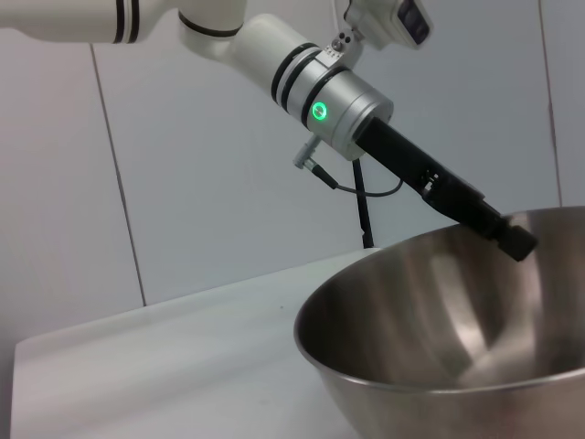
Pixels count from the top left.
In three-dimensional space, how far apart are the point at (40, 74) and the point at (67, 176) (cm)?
14.2

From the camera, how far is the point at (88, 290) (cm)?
81.0

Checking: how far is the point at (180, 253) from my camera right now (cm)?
86.6

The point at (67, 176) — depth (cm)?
79.1

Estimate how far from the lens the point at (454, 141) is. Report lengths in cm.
76.5

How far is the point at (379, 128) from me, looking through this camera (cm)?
41.6

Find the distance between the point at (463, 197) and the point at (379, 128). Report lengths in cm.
8.0

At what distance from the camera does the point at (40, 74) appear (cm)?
76.7

